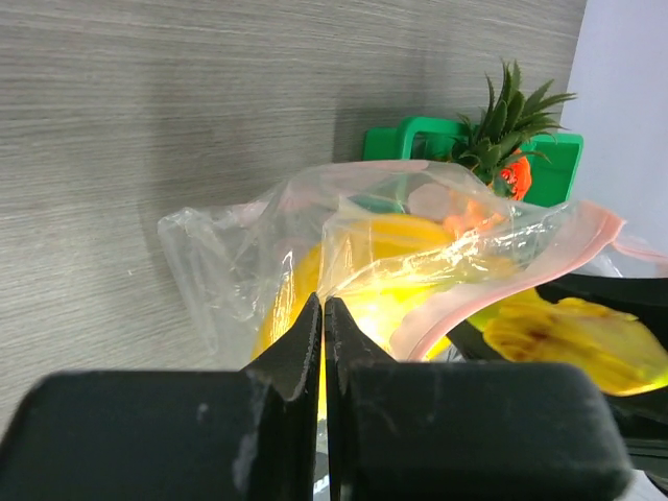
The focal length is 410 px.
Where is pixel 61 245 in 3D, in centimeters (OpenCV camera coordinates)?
(-17.0, -0.4, 25.2)

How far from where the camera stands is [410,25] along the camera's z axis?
37.7 centimetres

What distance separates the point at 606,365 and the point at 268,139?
26.3cm

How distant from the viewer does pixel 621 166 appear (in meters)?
0.613

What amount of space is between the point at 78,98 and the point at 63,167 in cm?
4.1

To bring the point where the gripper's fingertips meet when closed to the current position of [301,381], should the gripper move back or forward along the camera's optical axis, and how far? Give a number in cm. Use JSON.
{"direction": "back", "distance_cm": 7.5}

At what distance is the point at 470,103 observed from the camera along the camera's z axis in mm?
468

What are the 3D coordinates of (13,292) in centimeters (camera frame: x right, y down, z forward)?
(-19.3, 2.4, 24.3)

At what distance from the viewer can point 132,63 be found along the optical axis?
0.808 ft

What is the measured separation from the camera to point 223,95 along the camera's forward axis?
0.287 m

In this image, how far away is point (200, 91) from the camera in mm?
277

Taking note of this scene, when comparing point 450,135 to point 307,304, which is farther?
point 450,135

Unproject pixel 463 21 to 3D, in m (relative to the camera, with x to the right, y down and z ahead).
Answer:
(0.133, -0.239, 0.420)

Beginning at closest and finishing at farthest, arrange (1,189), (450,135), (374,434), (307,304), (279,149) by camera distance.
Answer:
(374,434) < (307,304) < (1,189) < (279,149) < (450,135)

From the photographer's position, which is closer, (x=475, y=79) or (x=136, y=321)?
(x=136, y=321)

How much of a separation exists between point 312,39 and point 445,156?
15.3 cm

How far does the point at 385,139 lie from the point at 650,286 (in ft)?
0.744

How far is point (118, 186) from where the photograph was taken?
0.262 m

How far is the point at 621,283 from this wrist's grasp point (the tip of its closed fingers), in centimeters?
14.7

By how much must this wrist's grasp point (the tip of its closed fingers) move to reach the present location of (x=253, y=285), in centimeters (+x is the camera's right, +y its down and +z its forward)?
(-6.4, 0.9, 18.9)

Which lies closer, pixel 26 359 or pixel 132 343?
pixel 26 359

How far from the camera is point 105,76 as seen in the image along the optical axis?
24.0 cm

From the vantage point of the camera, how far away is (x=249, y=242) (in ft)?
1.084

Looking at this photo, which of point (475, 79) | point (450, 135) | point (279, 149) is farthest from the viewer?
point (475, 79)

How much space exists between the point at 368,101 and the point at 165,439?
377mm

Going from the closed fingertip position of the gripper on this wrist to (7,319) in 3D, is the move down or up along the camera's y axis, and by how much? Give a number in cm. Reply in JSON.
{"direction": "down", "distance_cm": 2.3}

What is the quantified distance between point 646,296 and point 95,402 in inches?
8.62
